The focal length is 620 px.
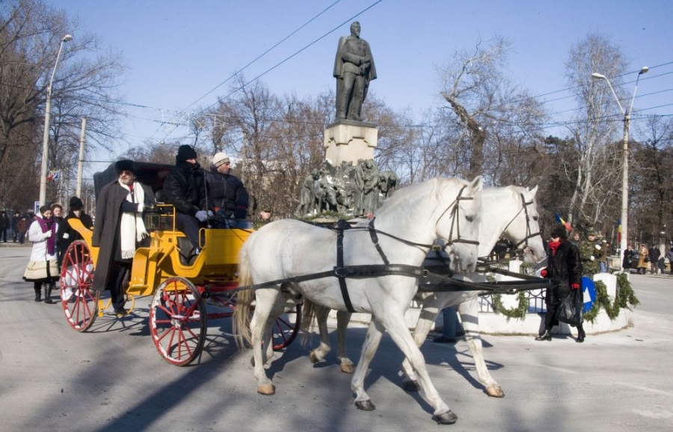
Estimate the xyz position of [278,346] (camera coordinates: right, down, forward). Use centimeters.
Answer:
(-78, 175, 832)

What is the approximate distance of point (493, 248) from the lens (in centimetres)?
743

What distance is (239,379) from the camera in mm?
6762

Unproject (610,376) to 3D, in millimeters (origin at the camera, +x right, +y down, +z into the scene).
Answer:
(3338, 1949, 7551)

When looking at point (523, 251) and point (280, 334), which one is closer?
point (523, 251)

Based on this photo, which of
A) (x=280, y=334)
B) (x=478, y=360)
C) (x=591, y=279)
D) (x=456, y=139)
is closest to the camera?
(x=478, y=360)

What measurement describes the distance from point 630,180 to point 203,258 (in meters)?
42.7

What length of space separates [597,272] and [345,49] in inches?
310

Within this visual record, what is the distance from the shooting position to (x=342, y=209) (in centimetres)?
1488

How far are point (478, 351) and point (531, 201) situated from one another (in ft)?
5.89

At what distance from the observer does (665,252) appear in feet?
136

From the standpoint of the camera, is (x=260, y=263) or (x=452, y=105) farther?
(x=452, y=105)

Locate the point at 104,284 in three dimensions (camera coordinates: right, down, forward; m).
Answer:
(-3.03, 0.89, 8.09)

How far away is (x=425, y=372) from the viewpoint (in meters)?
5.32

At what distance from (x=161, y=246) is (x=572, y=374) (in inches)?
210

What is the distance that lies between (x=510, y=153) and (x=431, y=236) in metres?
26.3

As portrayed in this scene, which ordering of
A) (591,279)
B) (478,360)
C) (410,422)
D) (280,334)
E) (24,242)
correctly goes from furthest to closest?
(24,242) → (591,279) → (280,334) → (478,360) → (410,422)

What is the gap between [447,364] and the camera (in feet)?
25.7

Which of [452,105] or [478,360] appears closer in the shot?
[478,360]

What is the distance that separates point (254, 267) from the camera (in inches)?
267

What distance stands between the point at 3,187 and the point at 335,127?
117 feet

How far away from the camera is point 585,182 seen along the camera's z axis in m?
33.7

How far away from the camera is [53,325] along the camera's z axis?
31.0 feet
